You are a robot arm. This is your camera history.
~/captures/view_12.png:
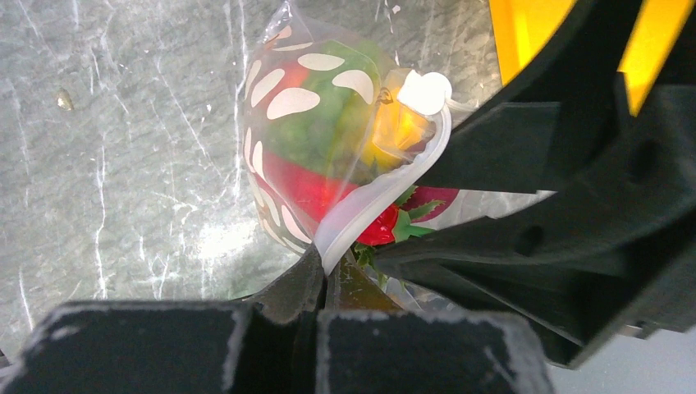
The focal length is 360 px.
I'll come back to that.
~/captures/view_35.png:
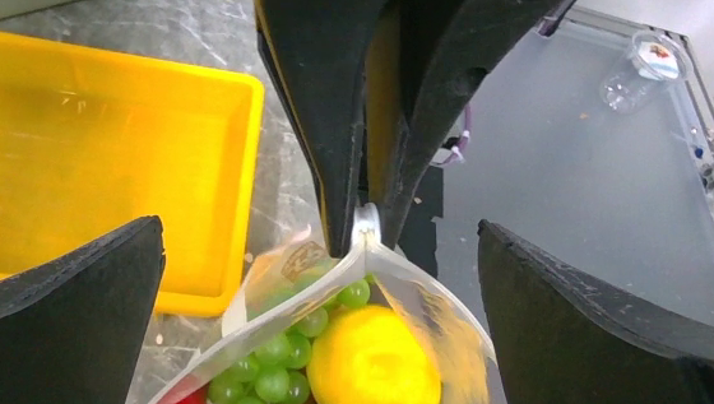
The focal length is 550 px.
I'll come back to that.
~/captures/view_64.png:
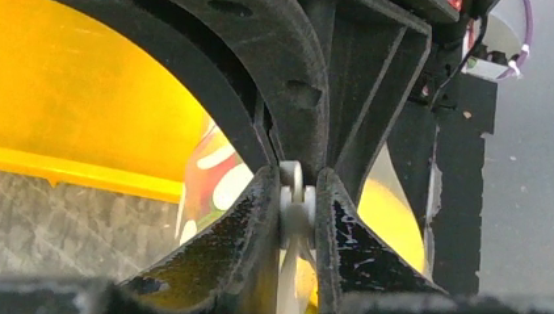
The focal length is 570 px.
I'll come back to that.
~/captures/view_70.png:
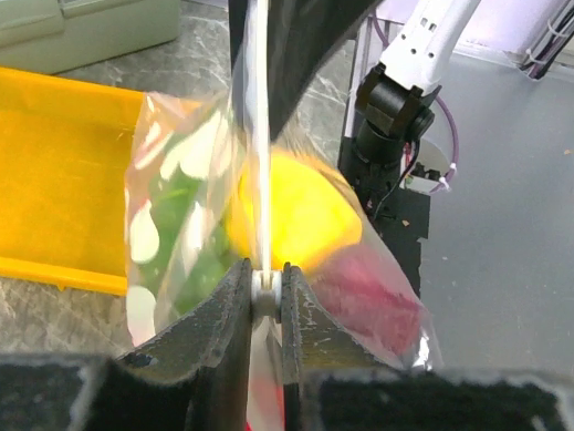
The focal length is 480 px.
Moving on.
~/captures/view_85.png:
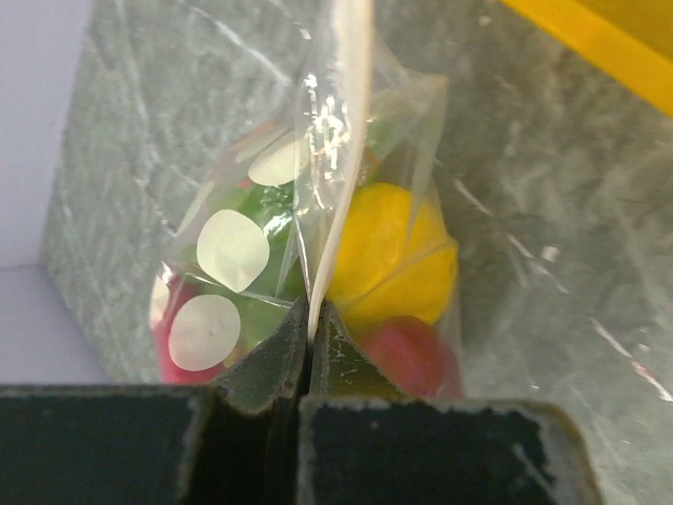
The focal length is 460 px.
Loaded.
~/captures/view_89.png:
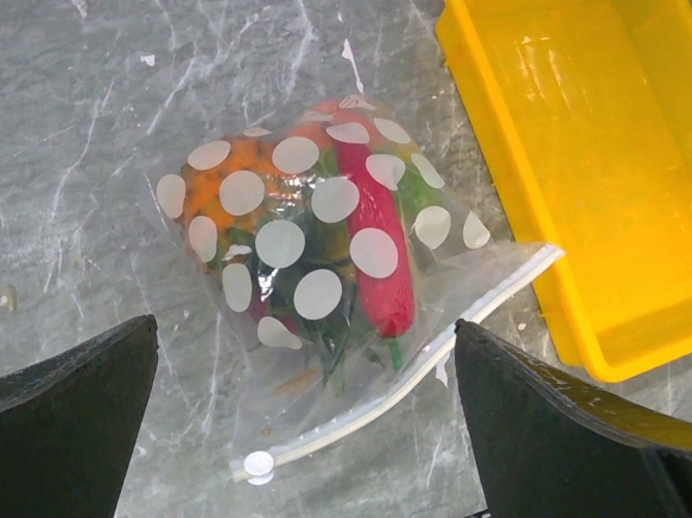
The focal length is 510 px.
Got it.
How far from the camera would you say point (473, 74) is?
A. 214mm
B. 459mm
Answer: B.
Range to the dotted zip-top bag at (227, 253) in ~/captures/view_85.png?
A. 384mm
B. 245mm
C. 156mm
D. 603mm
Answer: C.
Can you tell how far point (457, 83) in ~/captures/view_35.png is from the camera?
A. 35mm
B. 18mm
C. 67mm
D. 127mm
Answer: D.
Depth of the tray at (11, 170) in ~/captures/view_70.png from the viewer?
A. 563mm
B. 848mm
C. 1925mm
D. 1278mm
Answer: A.
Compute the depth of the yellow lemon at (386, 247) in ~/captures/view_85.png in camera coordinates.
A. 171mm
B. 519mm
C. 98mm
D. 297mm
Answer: A.
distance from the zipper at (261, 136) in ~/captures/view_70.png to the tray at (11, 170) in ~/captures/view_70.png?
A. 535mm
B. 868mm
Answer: A.
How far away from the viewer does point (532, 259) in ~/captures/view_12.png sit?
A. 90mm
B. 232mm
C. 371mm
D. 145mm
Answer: A.
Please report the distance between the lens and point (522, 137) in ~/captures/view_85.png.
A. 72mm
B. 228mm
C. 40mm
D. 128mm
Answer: B.
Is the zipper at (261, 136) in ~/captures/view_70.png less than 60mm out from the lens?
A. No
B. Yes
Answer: A.
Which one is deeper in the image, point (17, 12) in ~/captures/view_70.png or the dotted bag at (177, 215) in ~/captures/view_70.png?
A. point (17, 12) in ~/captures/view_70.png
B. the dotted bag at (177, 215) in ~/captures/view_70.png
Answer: A.
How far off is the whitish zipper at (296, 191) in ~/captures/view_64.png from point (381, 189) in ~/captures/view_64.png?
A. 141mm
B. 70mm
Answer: A.
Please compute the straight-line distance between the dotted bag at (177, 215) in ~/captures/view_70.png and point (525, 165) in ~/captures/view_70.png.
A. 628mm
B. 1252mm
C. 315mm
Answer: A.
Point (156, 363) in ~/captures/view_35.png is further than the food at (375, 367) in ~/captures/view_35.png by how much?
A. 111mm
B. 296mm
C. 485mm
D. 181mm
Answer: D.
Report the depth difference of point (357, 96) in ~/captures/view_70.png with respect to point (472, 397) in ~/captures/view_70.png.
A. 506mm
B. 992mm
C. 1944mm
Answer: A.
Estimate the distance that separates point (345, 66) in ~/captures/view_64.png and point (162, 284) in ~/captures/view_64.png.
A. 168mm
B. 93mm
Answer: B.
